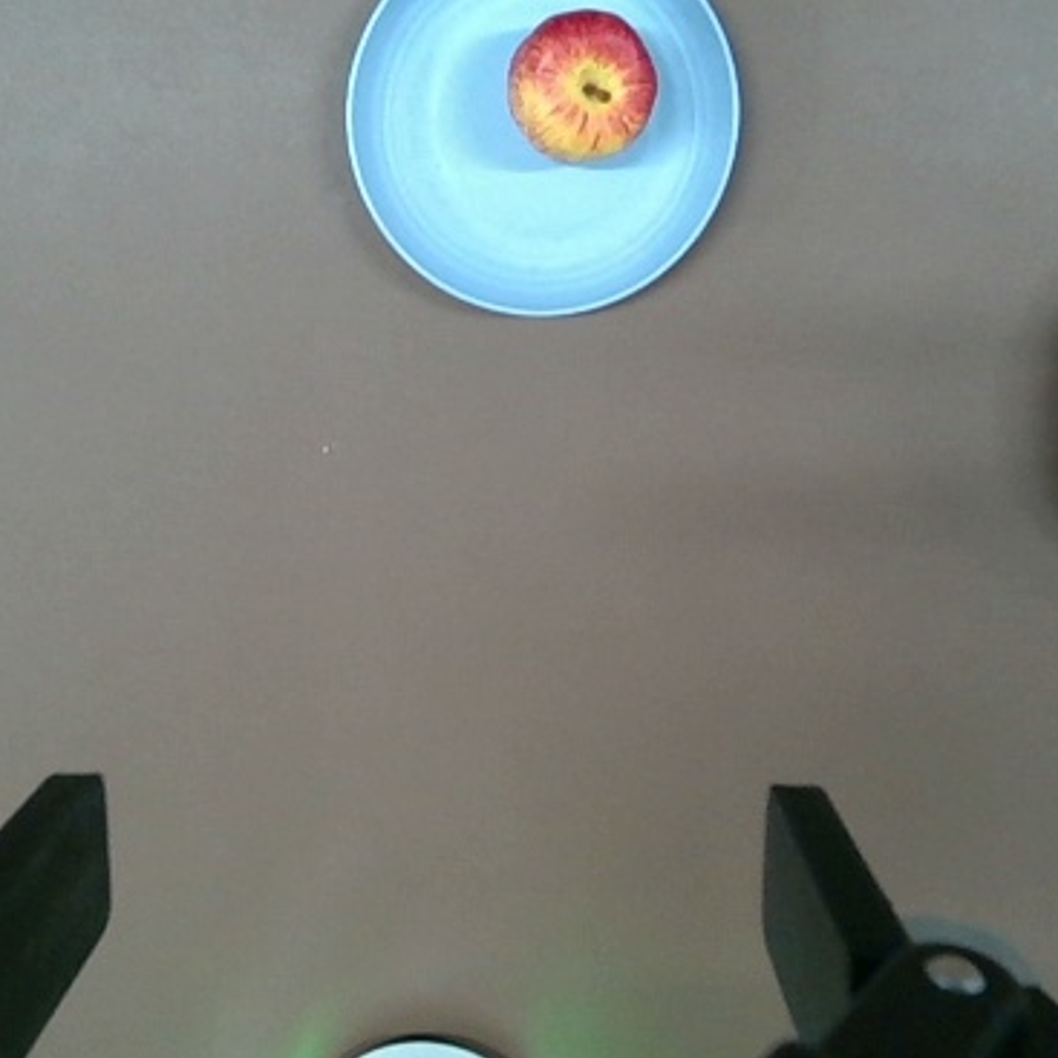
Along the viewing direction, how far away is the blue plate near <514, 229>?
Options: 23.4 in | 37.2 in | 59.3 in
23.4 in
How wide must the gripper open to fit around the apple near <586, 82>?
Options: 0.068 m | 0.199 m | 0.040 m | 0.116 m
0.068 m
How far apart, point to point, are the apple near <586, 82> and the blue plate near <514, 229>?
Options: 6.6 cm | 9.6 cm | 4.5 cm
9.6 cm
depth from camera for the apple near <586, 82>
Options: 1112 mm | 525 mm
525 mm
